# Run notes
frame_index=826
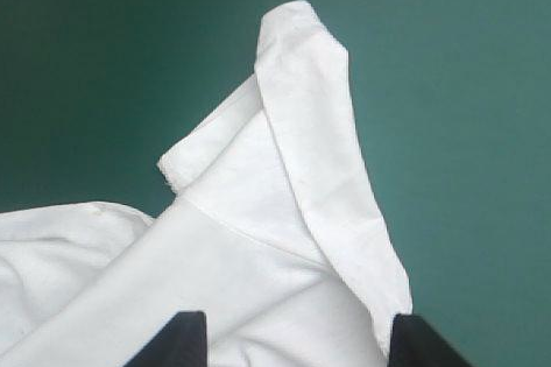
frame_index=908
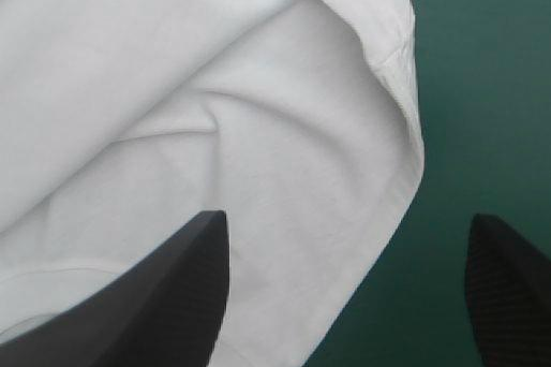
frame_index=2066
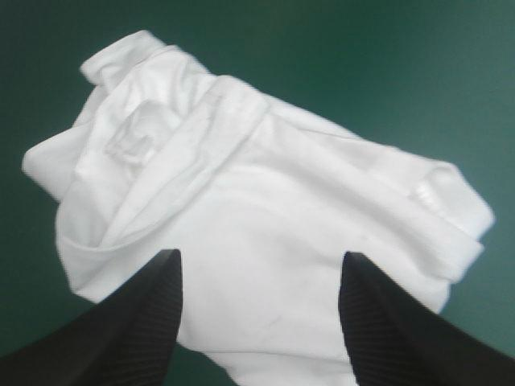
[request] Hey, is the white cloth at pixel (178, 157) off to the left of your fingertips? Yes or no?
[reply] yes
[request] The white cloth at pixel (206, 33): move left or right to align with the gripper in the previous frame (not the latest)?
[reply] right
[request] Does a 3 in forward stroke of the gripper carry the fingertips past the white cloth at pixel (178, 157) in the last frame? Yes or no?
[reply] no
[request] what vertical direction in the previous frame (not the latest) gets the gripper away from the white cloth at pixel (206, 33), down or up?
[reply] down
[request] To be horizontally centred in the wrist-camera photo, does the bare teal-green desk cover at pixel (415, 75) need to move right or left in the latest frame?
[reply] left
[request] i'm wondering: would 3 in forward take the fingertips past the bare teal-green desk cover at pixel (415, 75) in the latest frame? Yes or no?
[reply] no
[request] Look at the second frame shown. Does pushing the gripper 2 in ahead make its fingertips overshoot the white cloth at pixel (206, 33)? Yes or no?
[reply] no
